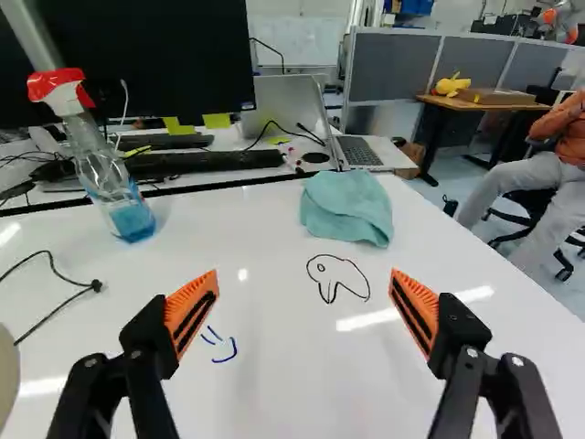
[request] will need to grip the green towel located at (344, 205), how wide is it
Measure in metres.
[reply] 0.186
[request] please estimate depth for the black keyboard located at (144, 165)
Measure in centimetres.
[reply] 58.5
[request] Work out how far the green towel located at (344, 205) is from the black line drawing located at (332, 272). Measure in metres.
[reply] 0.157
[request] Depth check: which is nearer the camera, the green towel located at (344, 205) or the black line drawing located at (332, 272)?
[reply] black line drawing
